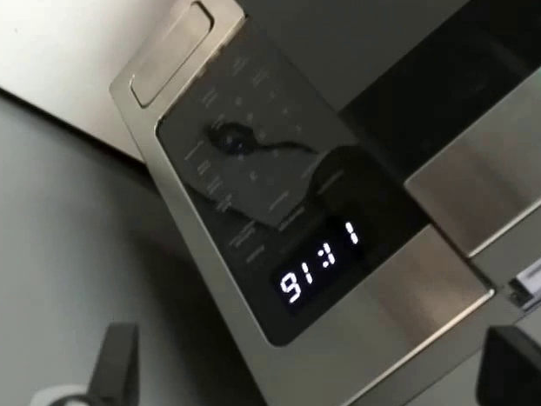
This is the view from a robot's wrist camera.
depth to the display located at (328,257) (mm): 276
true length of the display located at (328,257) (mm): 45
